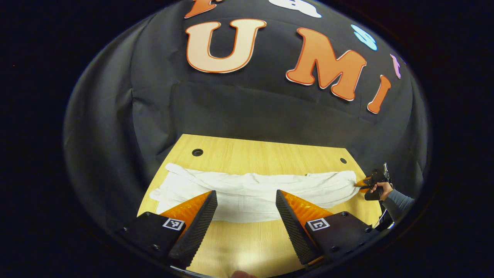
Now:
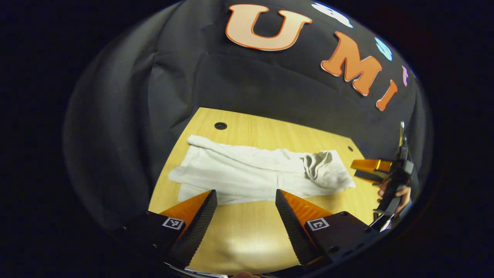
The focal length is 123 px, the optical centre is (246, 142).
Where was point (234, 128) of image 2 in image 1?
[209, 153]
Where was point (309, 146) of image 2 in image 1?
[288, 165]
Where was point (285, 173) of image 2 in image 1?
[249, 197]
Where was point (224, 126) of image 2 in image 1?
[201, 152]
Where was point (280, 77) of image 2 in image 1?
[245, 98]
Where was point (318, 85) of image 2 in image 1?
[289, 100]
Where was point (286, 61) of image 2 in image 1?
[248, 82]
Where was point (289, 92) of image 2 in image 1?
[259, 112]
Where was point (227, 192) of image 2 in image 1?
hidden
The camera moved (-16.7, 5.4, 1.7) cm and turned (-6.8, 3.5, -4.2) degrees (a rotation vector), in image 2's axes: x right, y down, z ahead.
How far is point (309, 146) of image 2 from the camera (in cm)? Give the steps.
Same point in image 1: (288, 165)
Lens distortion: too large to triangulate
Depth ~ 58.3 cm
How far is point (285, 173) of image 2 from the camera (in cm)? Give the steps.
Same point in image 1: (249, 197)
Lens distortion: too large to triangulate
Depth ~ 41.5 cm
